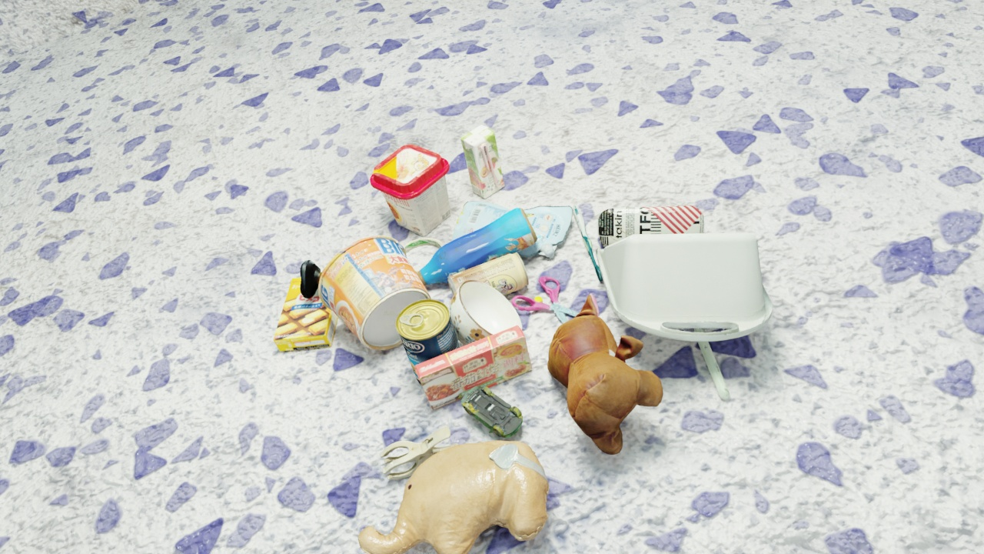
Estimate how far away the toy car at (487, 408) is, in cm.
93.4
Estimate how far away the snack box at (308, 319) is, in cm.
114.2
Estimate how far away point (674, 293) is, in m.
0.894
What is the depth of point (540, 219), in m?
1.173
